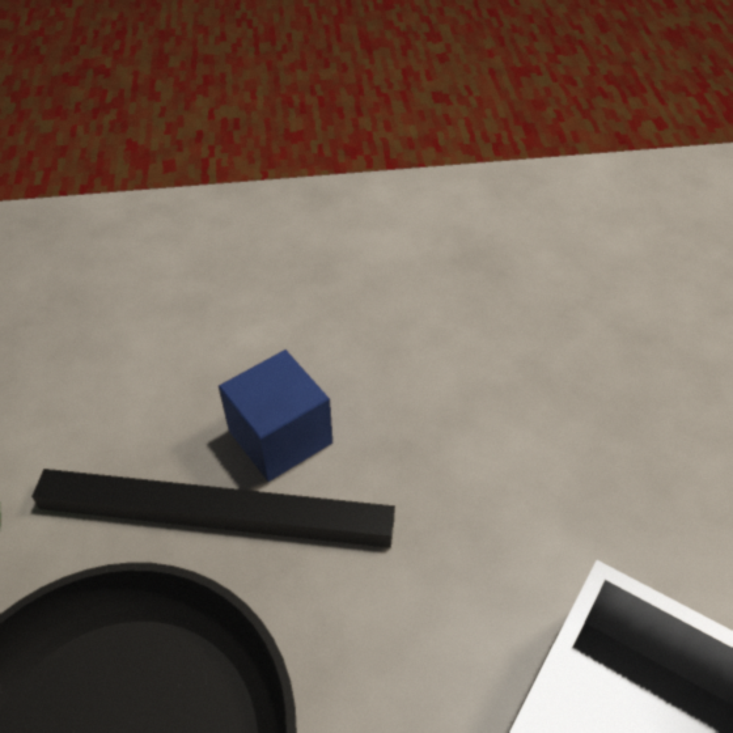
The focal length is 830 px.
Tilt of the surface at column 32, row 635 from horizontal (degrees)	52°
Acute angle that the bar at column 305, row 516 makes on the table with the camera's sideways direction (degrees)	7°
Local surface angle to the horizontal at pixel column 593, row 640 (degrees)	0°
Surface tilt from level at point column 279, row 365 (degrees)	0°
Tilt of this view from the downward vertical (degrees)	39°
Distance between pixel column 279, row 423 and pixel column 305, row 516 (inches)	1.8 inches
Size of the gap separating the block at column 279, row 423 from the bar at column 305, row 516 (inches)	0.5 inches
